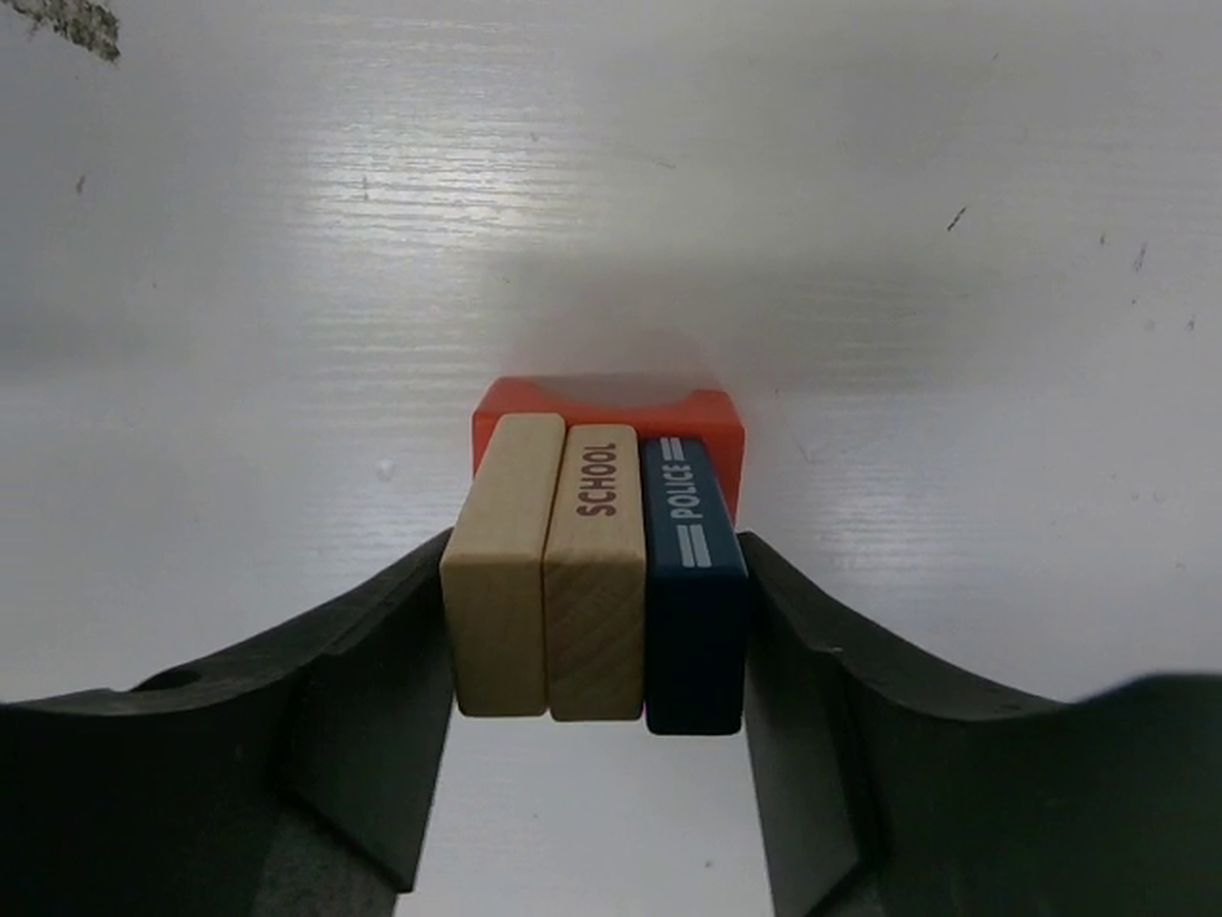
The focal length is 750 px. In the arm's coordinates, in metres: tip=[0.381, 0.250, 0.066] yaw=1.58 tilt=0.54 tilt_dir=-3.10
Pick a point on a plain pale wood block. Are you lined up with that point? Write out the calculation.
Plain pale wood block: pixel (493, 553)
Where the gripper would land: (598, 549)
Error right in the picture ≈ -0.012 m
Error up in the picture ≈ 0.018 m
Picture right, in the arm's axes = (cos(yaw), sin(yaw)) = (cos(1.58), sin(1.58)) = (-0.009, 1.000)
Picture up, in the arm's axes = (-sin(yaw), cos(yaw)) = (-1.000, -0.009)
Move = error right * picture right + error up * picture up = -0.012 * (-0.009, 1.000) + 0.018 * (-1.000, -0.009) = (-0.018, -0.012) m
Goal = tip + move = (0.381, 0.250) + (-0.018, -0.012) = (0.363, 0.238) m
Distance to move = sqrt((-0.018)^2 + (-0.012)^2) = 0.022 m
Lined up (within 0.02 m)? 0.022 >= 0.02, so no
